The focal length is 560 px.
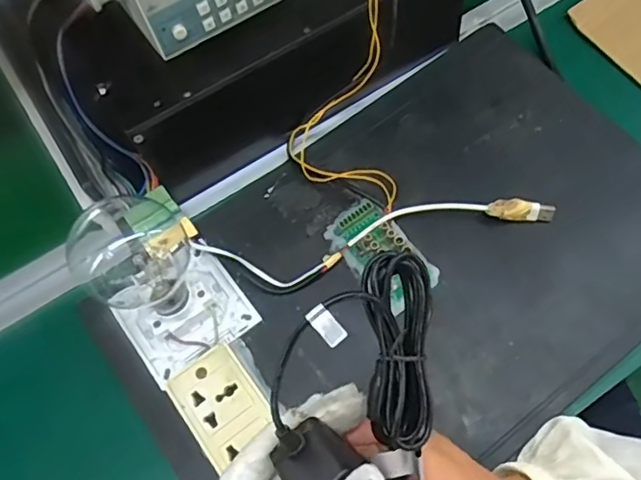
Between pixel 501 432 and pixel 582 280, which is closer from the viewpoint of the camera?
pixel 501 432

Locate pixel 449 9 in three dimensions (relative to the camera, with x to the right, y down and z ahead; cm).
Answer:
(11.3, -20.2, 49.6)

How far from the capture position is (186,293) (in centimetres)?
40.8

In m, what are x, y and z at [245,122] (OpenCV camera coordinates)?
(-0.072, -0.113, 0.557)

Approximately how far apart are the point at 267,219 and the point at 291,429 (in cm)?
24.5

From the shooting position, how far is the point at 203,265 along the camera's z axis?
45.1cm

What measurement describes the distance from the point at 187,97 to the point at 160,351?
18.7 centimetres

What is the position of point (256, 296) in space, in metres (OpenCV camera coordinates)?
(-0.049, 0.044, 0.437)

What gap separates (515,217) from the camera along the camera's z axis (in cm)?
43.3

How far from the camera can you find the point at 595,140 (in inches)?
18.30

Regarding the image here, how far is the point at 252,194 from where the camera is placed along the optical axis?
47.9 cm

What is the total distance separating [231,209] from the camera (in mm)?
476

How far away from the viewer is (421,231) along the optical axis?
443 mm

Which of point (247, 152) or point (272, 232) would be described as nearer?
point (272, 232)

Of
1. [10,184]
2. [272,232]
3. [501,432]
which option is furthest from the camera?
[10,184]

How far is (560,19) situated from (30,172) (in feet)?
1.691

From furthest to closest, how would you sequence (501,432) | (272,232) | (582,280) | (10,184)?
(10,184), (272,232), (582,280), (501,432)

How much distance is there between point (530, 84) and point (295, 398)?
335mm

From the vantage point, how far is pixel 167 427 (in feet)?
1.338

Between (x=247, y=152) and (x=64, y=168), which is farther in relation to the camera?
(x=247, y=152)

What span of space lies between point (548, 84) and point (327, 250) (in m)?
0.249

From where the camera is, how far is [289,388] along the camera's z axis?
410 millimetres

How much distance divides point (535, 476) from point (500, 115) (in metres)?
0.296
